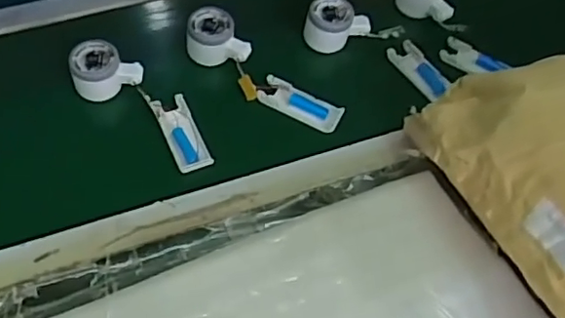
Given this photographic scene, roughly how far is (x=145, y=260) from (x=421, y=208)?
1.016ft

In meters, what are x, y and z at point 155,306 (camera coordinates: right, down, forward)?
(-0.127, 0.147, 0.572)

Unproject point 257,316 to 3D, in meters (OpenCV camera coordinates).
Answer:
(-0.025, 0.156, 0.579)

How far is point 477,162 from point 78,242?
41.7cm

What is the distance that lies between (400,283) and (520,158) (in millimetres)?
177

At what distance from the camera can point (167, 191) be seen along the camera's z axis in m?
0.685

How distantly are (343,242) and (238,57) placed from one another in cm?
26.7

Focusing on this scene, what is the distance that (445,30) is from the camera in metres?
0.801

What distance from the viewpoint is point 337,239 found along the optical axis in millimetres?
640

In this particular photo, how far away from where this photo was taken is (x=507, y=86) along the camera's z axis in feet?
2.003

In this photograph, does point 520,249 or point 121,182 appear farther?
point 121,182

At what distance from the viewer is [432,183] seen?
69.5cm

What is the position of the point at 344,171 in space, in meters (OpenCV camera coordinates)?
(0.071, 0.014, 0.689)

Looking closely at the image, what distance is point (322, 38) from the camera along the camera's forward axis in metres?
0.777

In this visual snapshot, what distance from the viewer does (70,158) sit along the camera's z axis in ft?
2.260

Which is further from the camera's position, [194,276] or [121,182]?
[121,182]

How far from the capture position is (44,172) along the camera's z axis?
2.207 feet

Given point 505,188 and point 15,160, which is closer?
point 505,188

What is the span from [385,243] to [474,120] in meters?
0.158

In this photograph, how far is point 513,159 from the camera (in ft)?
1.868

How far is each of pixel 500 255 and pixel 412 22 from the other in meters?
0.357
